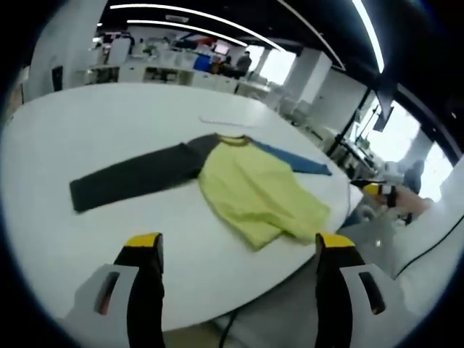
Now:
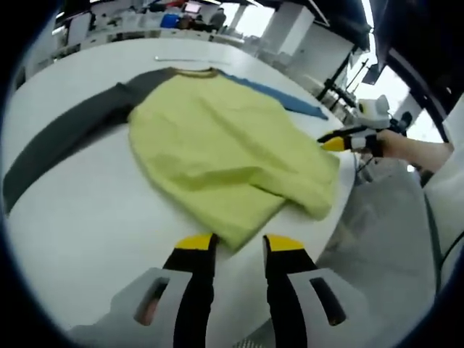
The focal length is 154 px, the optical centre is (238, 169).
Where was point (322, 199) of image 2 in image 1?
[307, 232]
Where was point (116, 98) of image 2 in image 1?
[184, 157]
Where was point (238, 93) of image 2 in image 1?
[262, 161]
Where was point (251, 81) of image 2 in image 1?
[272, 146]
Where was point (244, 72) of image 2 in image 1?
[267, 136]
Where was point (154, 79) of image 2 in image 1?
[206, 144]
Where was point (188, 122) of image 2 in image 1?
[234, 184]
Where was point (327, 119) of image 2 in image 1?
[331, 174]
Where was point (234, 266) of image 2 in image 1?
[254, 258]
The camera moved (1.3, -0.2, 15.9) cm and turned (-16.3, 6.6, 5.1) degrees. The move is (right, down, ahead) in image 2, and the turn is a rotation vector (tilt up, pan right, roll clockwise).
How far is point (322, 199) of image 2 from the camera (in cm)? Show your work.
Match in image 1: (307, 232)
Lens distortion: too large to triangulate
Estimated depth ≈ 18.4 cm
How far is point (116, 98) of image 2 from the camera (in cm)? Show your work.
Match in image 1: (184, 157)
Lens distortion: too large to triangulate
Estimated depth ≈ 16.7 cm
